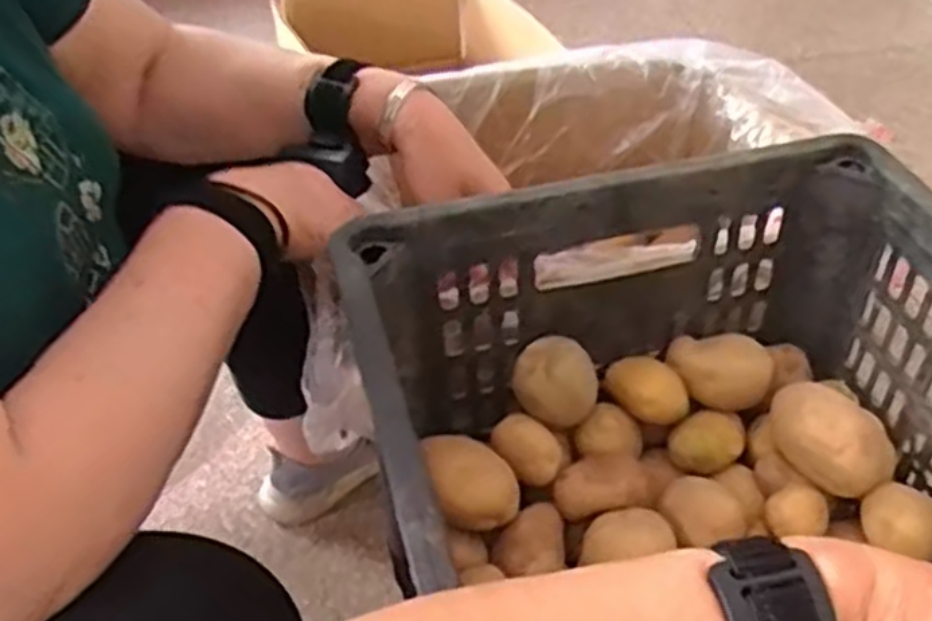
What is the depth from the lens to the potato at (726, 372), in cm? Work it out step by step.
Edges: (665, 361), (773, 361)
Actual size across the line of sight ≈ 7.1 cm
Size in the image = 773 - 665 = 108 px
Focal length ≈ 920 px
Depth = focal length * actual size / size in the image = 920 * 7.1 / 108 = 60.5 cm
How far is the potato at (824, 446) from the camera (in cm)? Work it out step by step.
Edges: (774, 396), (890, 479)
Actual size across the line of sight ≈ 8.8 cm
Size in the image = sqrt((890 - 774)^2 + (479 - 396)^2) = 143 px
Depth = focal length * actual size / size in the image = 920 * 8.8 / 143 = 56.6 cm
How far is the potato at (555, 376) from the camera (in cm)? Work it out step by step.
Edges: (555, 335), (555, 428)
Actual size across the line of sight ≈ 5.9 cm
Size in the image = 428 - 335 = 93 px
Depth = focal length * actual size / size in the image = 920 * 5.9 / 93 = 58.4 cm
